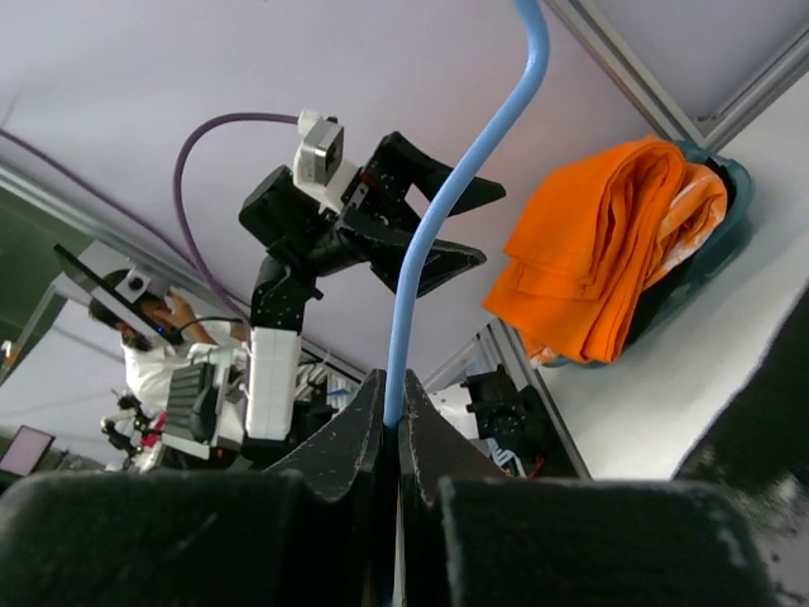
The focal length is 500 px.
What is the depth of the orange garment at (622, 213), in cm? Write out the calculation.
Physical size: about 31.7 cm
Endpoints: (526, 341), (674, 144)
Size in pixels = sqrt((674 - 526)^2 + (341 - 144)^2) = 246 px
Depth = focal length * physical size / size in pixels = 500 * 31.7 / 246 = 64.4 cm
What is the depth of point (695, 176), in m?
0.58
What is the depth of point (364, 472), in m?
0.07
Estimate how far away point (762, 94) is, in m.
0.74
